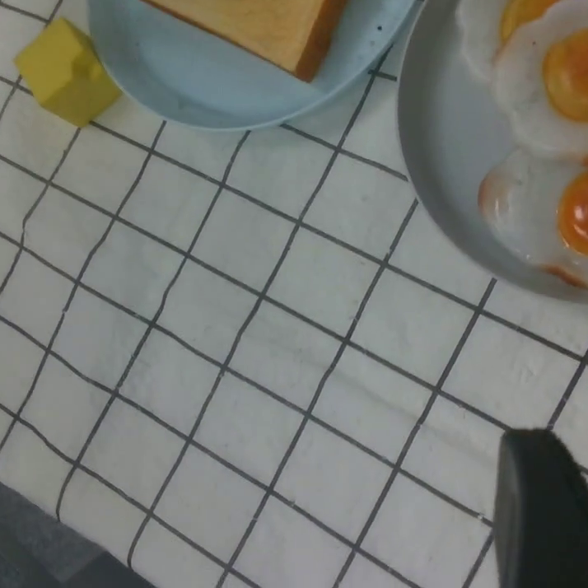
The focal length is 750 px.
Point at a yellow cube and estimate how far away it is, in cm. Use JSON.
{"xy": [67, 71], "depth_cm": 37.4}
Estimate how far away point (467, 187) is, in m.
0.331
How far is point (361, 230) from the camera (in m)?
0.346
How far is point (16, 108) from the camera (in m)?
0.427
